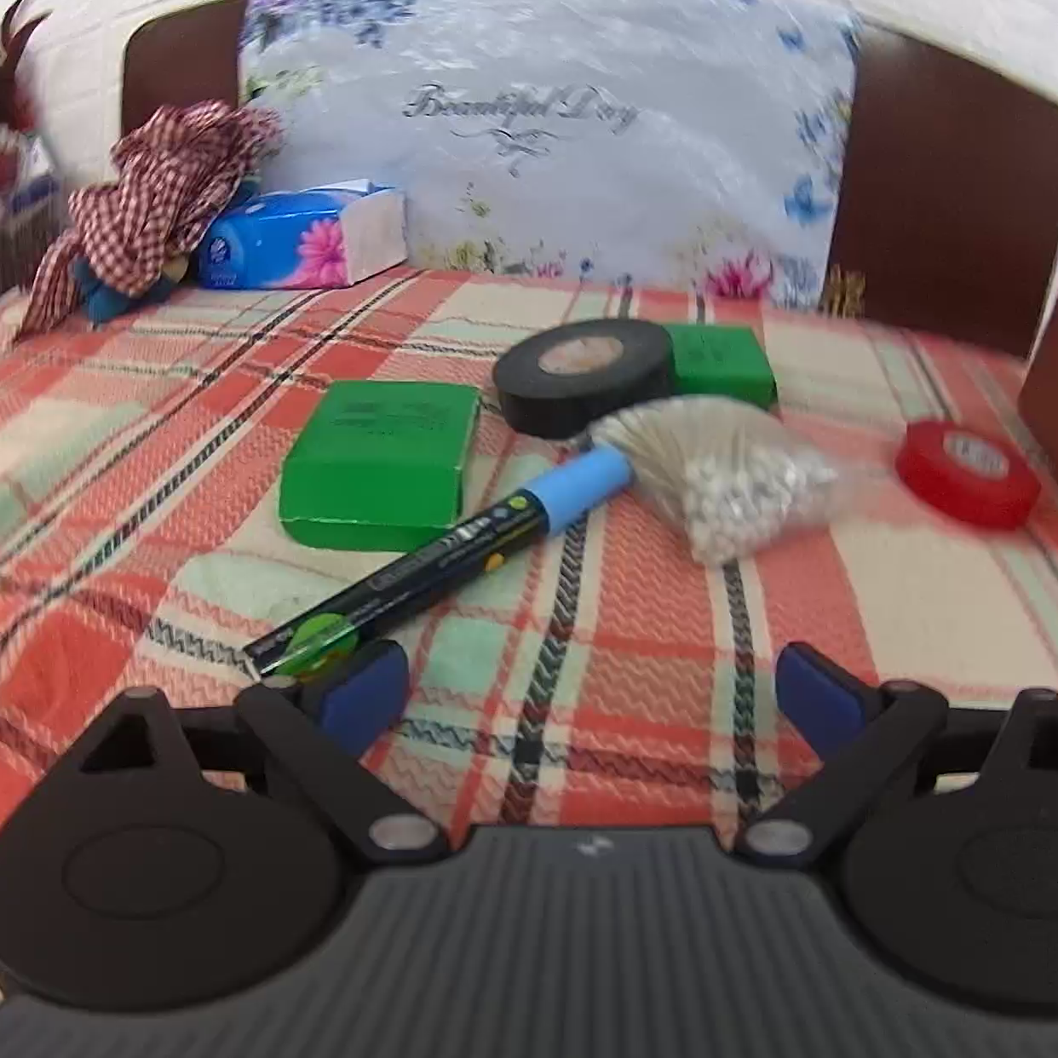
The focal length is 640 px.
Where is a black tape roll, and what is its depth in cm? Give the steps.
Position in the image: (561, 379)
Opposite edges: (499, 399), (671, 352)
Apparent size = sqrt((671 - 499)^2 + (399 - 352)^2) = 178 px
Physical size: about 7.0 cm
Depth = focal length * physical size / apparent size = 640 * 7.0 / 178 = 25.2 cm
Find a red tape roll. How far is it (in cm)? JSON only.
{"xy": [968, 475], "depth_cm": 23.7}
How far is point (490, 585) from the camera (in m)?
0.177
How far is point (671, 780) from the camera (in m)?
0.131
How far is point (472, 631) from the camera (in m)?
0.162
